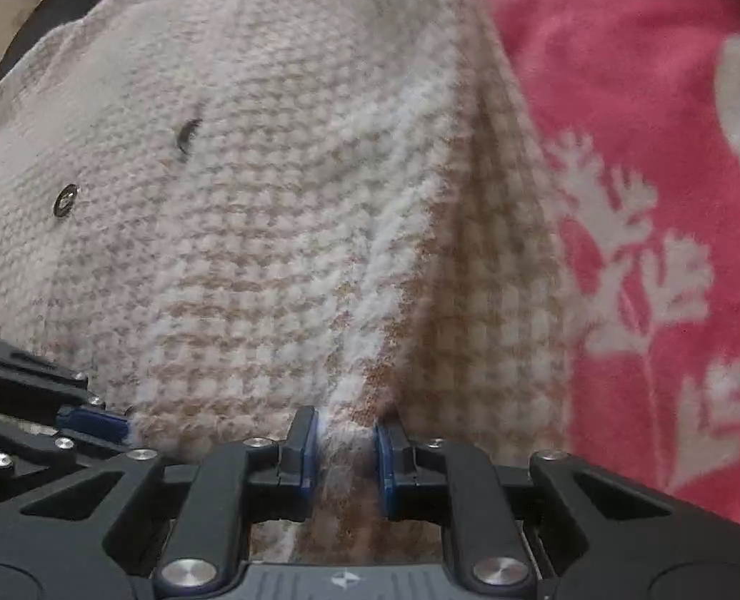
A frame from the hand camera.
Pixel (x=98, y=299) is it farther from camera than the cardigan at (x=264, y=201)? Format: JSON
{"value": true}

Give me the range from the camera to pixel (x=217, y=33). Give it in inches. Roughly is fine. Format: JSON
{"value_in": 13}

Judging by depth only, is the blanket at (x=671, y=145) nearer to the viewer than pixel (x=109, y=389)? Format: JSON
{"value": true}

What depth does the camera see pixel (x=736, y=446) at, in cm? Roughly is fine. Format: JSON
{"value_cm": 14}

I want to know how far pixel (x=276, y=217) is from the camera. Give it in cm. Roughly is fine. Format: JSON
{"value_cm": 21}

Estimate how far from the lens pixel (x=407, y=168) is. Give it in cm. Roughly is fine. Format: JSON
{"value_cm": 18}

